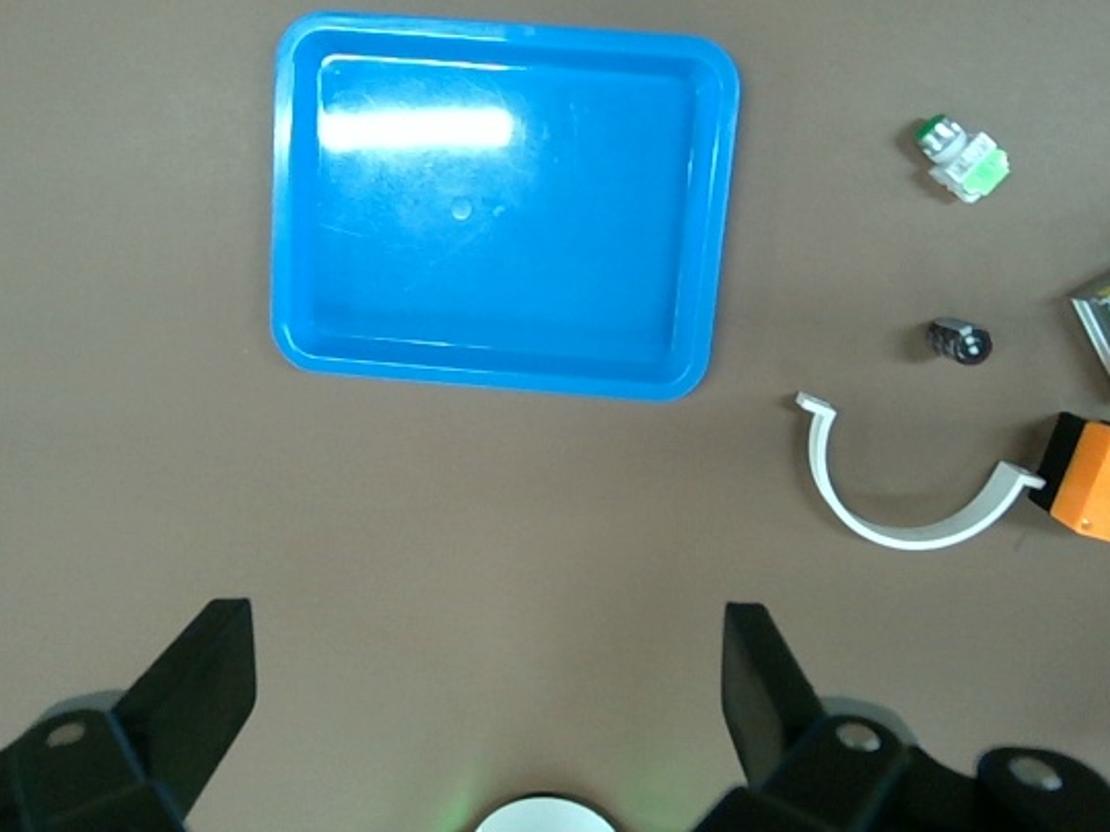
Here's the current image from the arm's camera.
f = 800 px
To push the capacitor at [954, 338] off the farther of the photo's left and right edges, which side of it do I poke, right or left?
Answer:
Right
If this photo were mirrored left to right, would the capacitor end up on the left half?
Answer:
Yes
